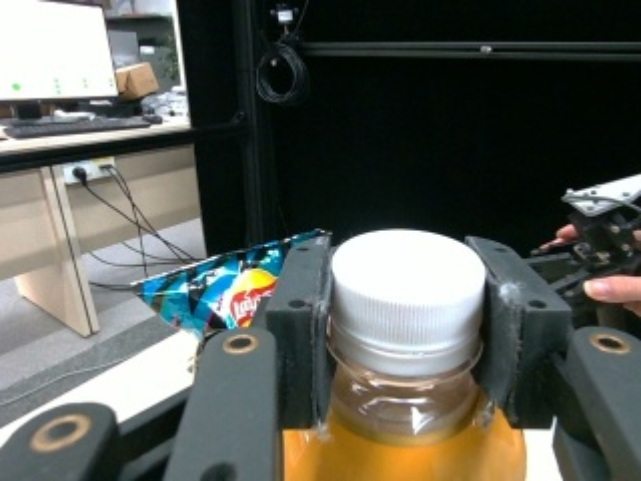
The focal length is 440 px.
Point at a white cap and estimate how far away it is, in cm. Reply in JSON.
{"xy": [407, 321], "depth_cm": 7.2}
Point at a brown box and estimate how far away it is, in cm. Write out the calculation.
Location: (133, 75)
Endpoints: (118, 86), (155, 76)
Size in the image = √((155 − 118)² + (86 − 76)²) = 38 px
Real size ≈ 16.0 cm
Distance from the camera = focal length × real size / size in the image = 440 × 16.0 / 38 = 185.3 cm
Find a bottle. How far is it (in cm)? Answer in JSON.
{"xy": [417, 425], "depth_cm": 7.8}
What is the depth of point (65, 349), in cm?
156.9
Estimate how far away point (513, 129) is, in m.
1.122
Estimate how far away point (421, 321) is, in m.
0.072
